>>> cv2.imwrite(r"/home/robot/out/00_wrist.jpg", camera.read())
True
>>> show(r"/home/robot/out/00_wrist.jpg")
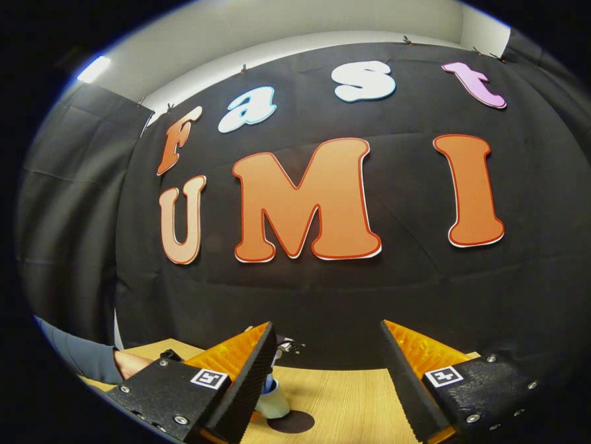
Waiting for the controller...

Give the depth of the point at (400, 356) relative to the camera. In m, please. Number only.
0.082
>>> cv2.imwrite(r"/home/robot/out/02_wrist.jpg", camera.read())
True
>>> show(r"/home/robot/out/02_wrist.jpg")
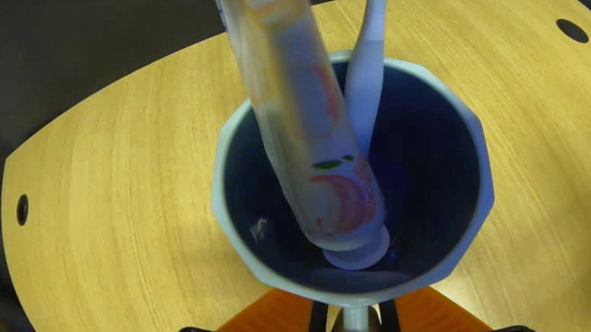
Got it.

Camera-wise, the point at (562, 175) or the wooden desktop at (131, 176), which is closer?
point at (562, 175)
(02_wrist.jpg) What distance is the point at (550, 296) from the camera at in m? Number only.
0.142
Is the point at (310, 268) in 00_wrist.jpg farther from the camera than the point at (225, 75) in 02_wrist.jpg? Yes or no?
yes
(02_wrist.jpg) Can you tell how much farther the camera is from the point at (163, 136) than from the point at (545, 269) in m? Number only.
0.149
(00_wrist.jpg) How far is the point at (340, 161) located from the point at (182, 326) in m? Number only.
0.771
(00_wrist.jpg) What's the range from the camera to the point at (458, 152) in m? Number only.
0.336
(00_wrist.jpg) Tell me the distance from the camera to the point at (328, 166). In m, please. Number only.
0.444
